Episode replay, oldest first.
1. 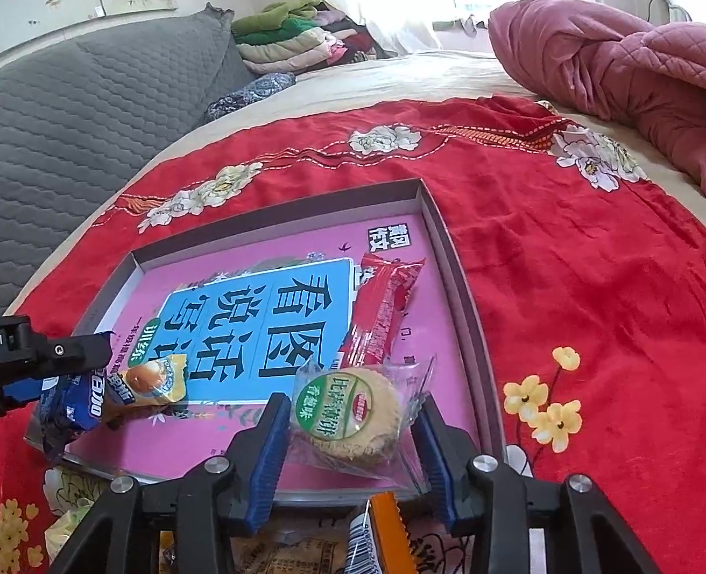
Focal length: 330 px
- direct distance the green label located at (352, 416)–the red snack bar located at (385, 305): 74 mm.
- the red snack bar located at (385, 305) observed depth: 164 mm.
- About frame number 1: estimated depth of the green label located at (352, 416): 100 mm.
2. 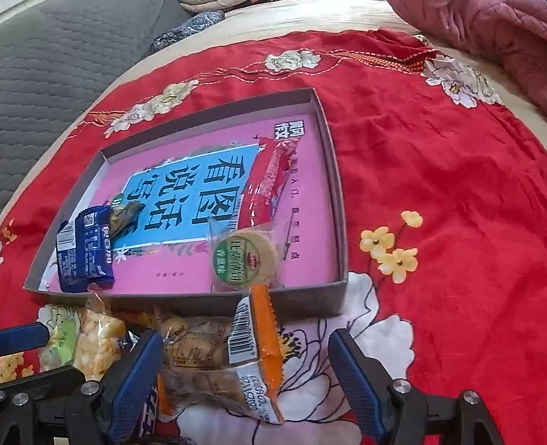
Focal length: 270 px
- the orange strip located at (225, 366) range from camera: 100 mm.
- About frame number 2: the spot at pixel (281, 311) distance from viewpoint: 139 mm.
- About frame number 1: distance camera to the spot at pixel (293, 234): 283 mm.
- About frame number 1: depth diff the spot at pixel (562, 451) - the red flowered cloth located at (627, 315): -45 mm.
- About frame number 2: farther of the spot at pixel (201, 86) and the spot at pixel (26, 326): The spot at pixel (201, 86).
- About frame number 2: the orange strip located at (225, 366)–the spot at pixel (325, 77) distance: 363 mm.
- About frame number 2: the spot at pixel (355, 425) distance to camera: 95 mm.
